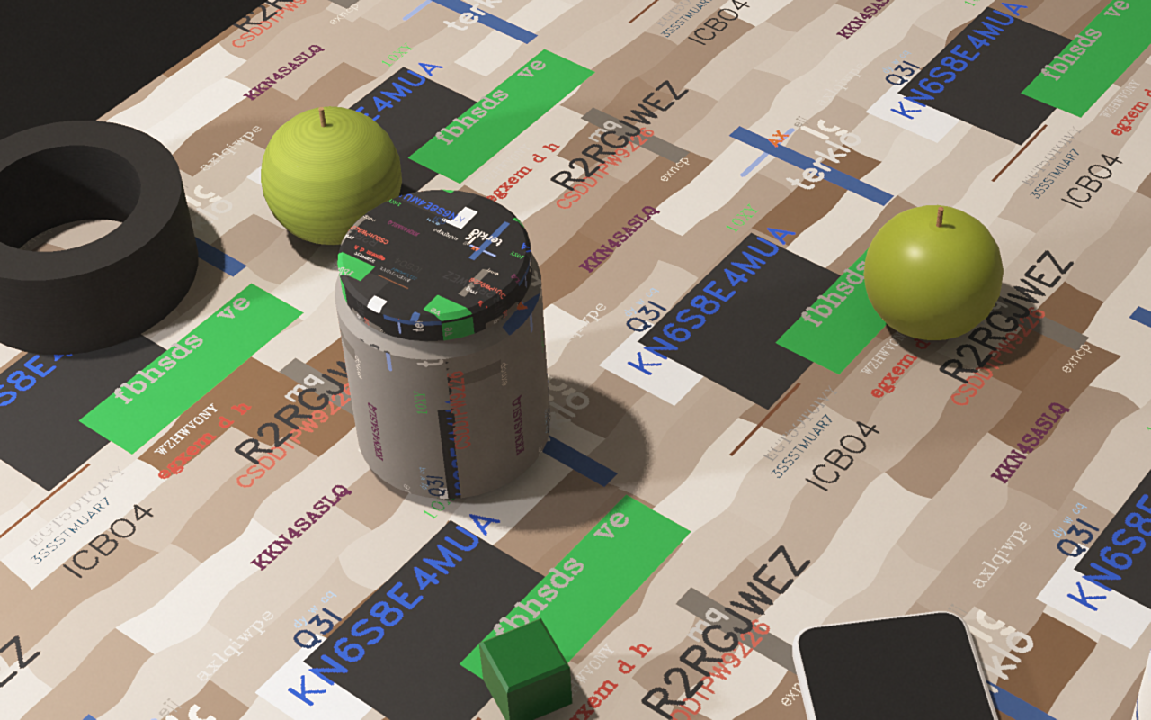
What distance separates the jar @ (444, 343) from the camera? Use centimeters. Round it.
84 centimetres.
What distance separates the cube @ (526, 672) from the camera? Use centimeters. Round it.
81 centimetres.
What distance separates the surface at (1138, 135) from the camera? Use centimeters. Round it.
106 centimetres.
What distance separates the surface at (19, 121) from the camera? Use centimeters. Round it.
245 centimetres.
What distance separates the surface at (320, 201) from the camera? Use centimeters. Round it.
98 centimetres.
